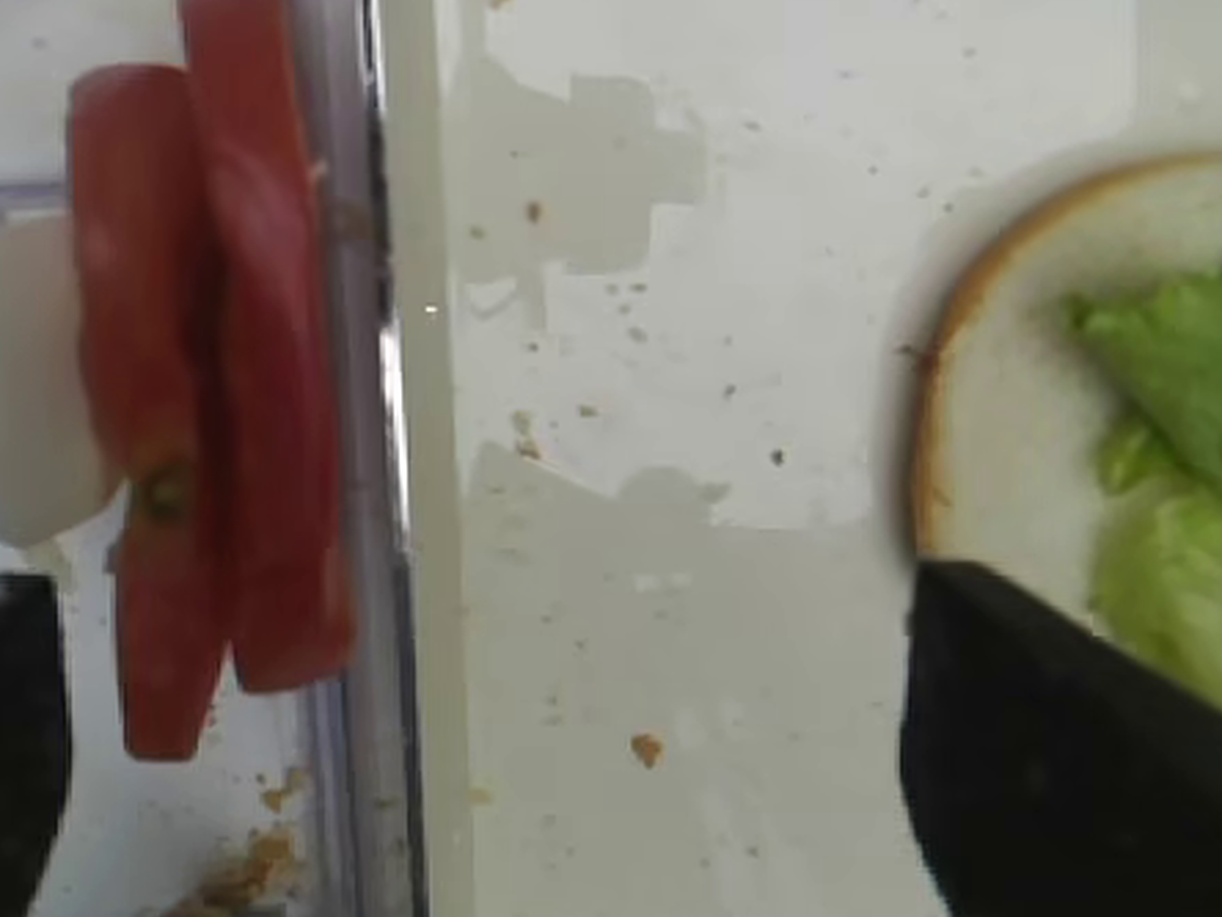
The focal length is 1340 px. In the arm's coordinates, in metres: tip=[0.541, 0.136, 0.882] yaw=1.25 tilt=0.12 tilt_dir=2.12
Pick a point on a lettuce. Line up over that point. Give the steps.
Lettuce: pixel (1220, 389)
Spot straight below the gripper: (430, 357)
Error right in the picture ≈ 0.109 m
Error up in the picture ≈ 0.002 m
Picture right, in the arm's axes = (cos(yaw), sin(yaw)) = (cos(1.25), sin(1.25)) = (0.315, 0.949)
Picture up, in the arm's axes = (-sin(yaw), cos(yaw)) = (-0.949, 0.315)
Move = error right * picture right + error up * picture up = 0.109 * (0.315, 0.949) + 0.002 * (-0.949, 0.315) = (0.032, 0.104) m
New position = tip + move = (0.541, 0.136) + (0.032, 0.104) = (0.573, 0.240) m
Length of the move = sqrt(0.032^2 + 0.104^2) = 0.109 m
Lined up before the move (within 0.02 m)? 0.109 >= 0.02, so no
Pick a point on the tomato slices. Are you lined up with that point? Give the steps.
Tomato slices: pixel (216, 364)
Spot straight below the gripper: (430, 357)
Error right in the picture ≈ -0.028 m
Error up in the picture ≈ 0.015 m
Picture right, in the arm's axes = (cos(yaw), sin(yaw)) = (cos(1.25), sin(1.25)) = (0.315, 0.949)
Picture up, in the arm's axes = (-sin(yaw), cos(yaw)) = (-0.949, 0.315)
Move = error right * picture right + error up * picture up = -0.028 * (0.315, 0.949) + 0.015 * (-0.949, 0.315) = (-0.023, -0.022) m
New position = tip + move = (0.541, 0.136) + (-0.023, -0.022) = (0.518, 0.114) m
Length of the move = sqrt((-0.023)^2 + (-0.022)^2) = 0.032 m
Lined up (within 0.02 m)? 0.032 >= 0.02, so no
